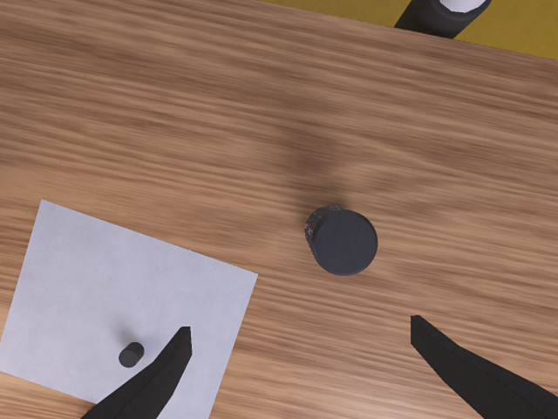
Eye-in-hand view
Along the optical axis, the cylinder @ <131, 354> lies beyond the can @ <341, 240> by 104 mm.
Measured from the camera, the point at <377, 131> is 420 mm away.
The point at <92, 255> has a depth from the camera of 440 mm.
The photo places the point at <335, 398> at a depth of 447 mm.
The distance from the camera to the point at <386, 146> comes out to 422 mm.
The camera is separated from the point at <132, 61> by 421 mm.
